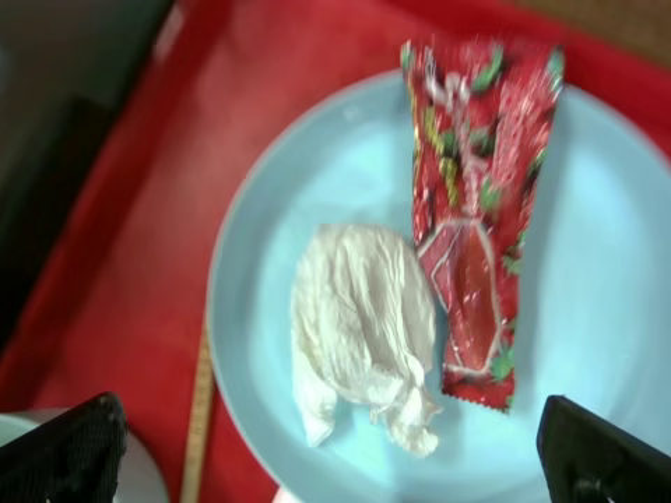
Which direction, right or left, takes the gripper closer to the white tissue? right
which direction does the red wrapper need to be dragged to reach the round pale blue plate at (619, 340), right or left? right
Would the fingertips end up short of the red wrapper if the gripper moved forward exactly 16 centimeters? no
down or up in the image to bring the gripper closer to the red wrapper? up
